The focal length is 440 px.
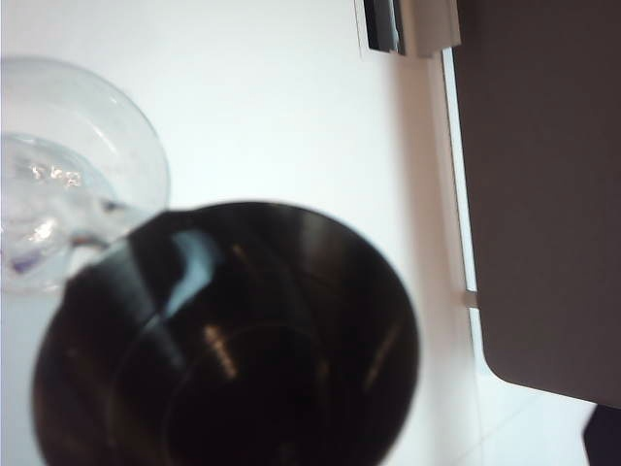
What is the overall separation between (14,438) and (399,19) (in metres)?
0.548

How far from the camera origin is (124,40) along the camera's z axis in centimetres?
32.7

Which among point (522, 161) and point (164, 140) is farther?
point (522, 161)

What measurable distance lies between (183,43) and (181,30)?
0.010 metres

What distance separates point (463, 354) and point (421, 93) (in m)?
0.349

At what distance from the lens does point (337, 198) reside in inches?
18.07

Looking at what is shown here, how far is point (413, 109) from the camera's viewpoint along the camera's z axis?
1.799ft

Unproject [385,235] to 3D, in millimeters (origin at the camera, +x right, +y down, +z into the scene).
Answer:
(80, 4, 507)

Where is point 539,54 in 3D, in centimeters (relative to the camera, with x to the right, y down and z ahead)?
(24.1, -19.1, 47.9)

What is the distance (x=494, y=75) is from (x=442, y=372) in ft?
1.213

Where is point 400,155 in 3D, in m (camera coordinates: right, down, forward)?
(0.101, -0.091, 0.528)

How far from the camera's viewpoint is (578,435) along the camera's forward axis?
842 millimetres

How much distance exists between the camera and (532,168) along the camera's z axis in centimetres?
50.2

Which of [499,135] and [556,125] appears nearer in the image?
[556,125]

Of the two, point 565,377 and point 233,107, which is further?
point 565,377

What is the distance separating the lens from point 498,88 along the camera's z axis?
1.704 feet

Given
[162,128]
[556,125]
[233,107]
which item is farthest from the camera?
[556,125]

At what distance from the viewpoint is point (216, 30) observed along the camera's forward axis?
377 mm

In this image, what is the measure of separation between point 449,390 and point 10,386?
1.591ft

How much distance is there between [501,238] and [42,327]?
481mm

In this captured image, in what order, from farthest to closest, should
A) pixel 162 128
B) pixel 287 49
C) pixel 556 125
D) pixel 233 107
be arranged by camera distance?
pixel 556 125, pixel 287 49, pixel 233 107, pixel 162 128

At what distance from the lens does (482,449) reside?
621 millimetres

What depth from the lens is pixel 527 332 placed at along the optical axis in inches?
21.02
